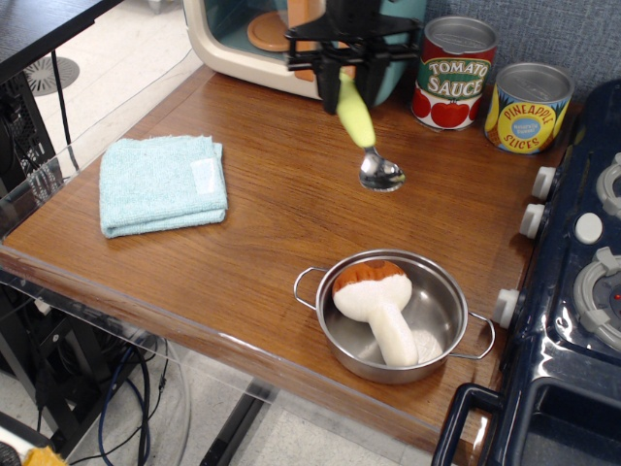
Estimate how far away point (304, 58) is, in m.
0.435
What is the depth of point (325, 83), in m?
0.445
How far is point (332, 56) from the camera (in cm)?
43.2
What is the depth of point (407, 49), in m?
0.454
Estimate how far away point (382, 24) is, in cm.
43.9
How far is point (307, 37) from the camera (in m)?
0.420
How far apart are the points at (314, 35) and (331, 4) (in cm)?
3.1
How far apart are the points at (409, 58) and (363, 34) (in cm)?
5.3
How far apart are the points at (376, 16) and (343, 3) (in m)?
0.028
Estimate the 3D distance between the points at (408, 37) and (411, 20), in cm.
1.2
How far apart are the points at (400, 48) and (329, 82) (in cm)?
6.2
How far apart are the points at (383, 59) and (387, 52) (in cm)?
0.6
